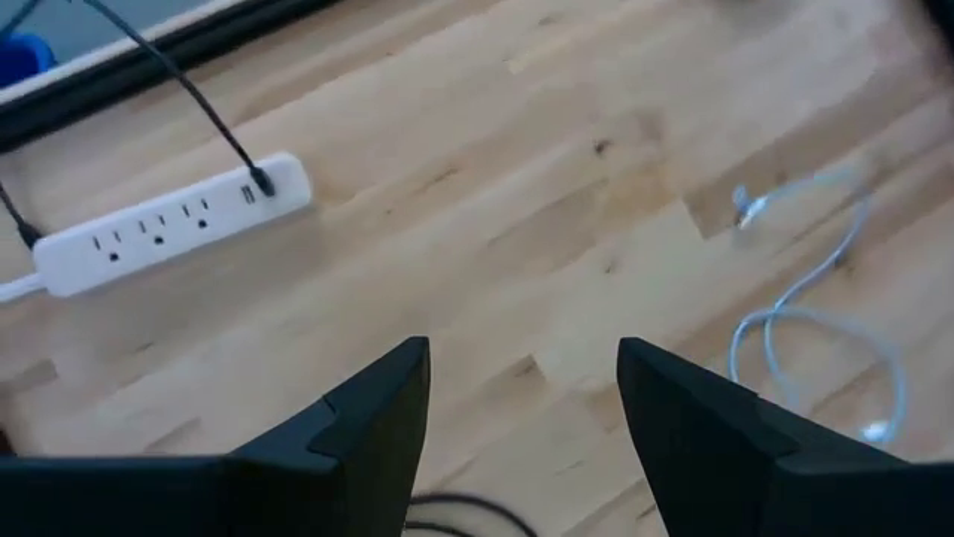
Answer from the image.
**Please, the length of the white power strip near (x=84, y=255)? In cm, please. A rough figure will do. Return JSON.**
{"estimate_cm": 18}

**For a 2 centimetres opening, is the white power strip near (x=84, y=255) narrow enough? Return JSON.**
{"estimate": false}

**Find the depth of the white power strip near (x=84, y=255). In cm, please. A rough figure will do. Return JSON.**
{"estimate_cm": 31}

